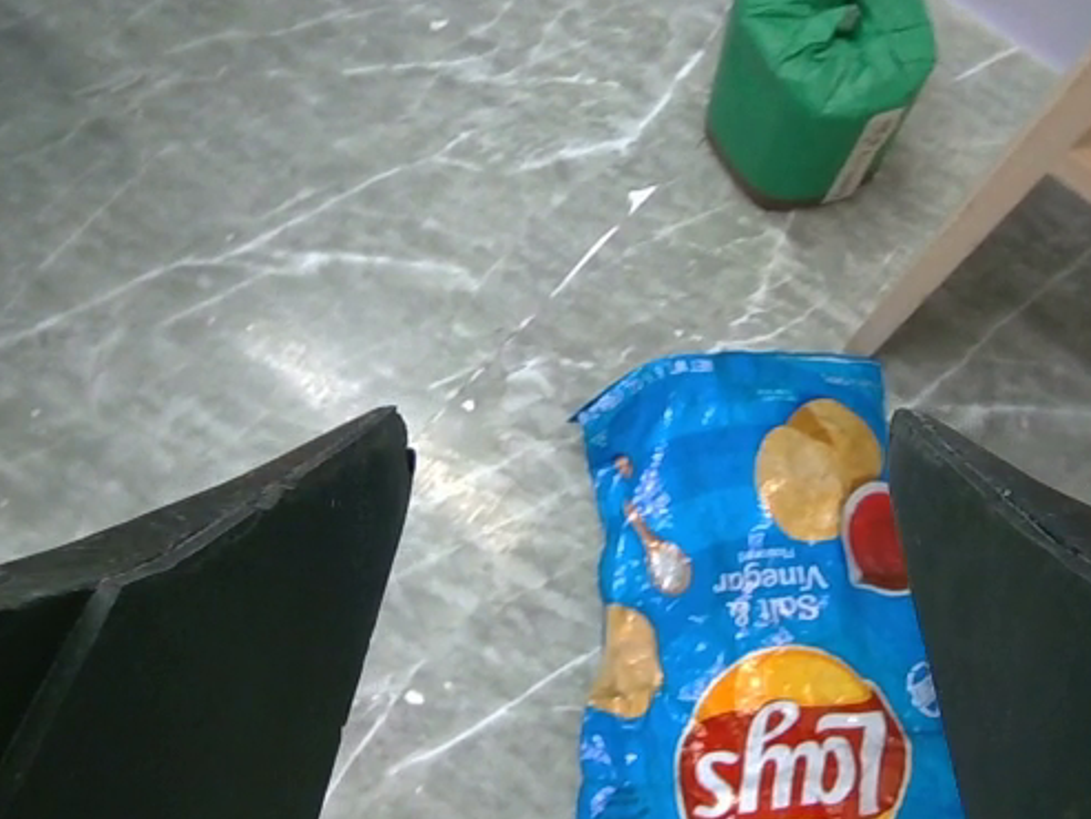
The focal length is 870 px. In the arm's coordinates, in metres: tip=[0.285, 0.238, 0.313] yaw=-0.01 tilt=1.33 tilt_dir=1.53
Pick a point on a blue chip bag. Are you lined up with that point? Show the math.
Blue chip bag: pixel (760, 724)
Going straight down, the gripper lands at: (589, 630)
Offset right in the picture: about 0.075 m
Offset up in the picture: about -0.042 m
Picture right, in the arm's axes = (cos(yaw), sin(yaw)) = (cos(-0.01), sin(-0.01)) = (1.000, -0.010)
Picture up, in the arm's axes = (-sin(yaw), cos(yaw)) = (0.010, 1.000)
Move = offset right * picture right + offset up * picture up = 0.075 * (1.000, -0.010) + (-0.042) * (0.010, 1.000) = (0.075, -0.043) m
New position = tip + move = (0.285, 0.238) + (0.075, -0.043) = (0.360, 0.195) m
Length of the move = sqrt(0.075^2 + (-0.043)^2) = 0.086 m
Lined up (within 0.02 m)? 0.086 >= 0.02, so no
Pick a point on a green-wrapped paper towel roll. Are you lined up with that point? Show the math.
Green-wrapped paper towel roll: pixel (828, 40)
Going straight down, the gripper lands at: (589, 630)
Offset right in the picture: about 0.103 m
Offset up in the picture: about 0.272 m
Picture right, in the arm's axes = (cos(yaw), sin(yaw)) = (cos(-0.01), sin(-0.01)) = (1.000, -0.010)
Picture up, in the arm's axes = (-sin(yaw), cos(yaw)) = (0.010, 1.000)
Move = offset right * picture right + offset up * picture up = 0.103 * (1.000, -0.010) + 0.272 * (0.010, 1.000) = (0.106, 0.271) m
New position = tip + move = (0.285, 0.238) + (0.106, 0.271) = (0.391, 0.509) m
Length of the move = sqrt(0.106^2 + 0.271^2) = 0.291 m
Lined up (within 0.02 m)? 0.291 >= 0.02, so no
